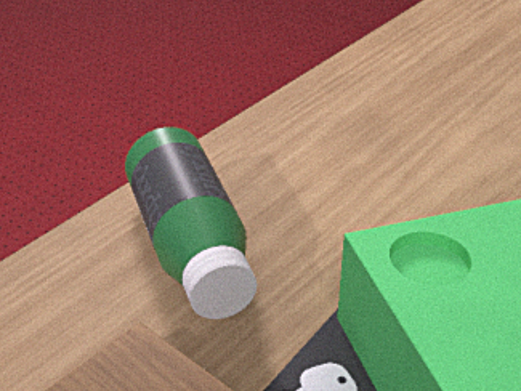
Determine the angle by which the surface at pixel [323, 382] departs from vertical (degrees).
About 90°
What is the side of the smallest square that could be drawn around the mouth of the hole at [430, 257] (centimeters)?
About 3.2 centimeters
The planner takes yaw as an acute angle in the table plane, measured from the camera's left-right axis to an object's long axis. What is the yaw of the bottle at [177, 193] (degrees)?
About 70°
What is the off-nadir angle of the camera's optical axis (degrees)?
About 53°
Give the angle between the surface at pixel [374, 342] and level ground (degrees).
About 90°
